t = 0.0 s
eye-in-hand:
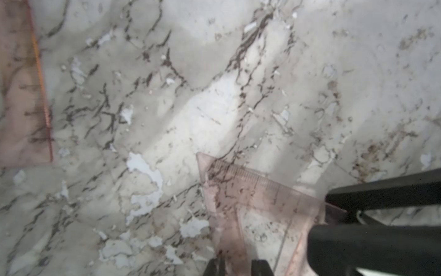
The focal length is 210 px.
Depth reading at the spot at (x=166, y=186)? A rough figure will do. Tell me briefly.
Maybe 9 cm.
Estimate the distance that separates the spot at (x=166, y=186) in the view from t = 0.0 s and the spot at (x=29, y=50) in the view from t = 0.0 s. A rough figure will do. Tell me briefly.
7 cm
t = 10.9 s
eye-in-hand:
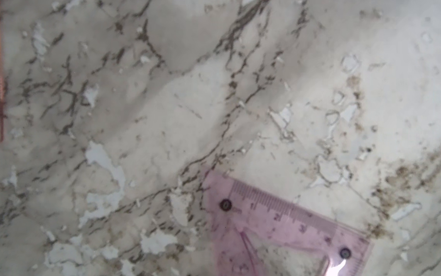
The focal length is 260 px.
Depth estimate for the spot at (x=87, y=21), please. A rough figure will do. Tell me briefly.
Estimated at 10 cm.
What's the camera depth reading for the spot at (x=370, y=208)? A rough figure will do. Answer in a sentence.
The spot at (x=370, y=208) sits about 9 cm away.
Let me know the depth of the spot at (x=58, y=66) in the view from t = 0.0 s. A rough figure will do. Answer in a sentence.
That's 9 cm.
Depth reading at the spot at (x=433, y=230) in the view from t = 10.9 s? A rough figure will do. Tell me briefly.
Depth: 9 cm.
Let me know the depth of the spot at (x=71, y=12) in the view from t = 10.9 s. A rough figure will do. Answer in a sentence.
I'd say 10 cm.
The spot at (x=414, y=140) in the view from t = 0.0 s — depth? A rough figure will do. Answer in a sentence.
It's about 9 cm away.
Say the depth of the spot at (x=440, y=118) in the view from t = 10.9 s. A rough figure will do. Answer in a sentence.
It's roughly 9 cm from the lens.
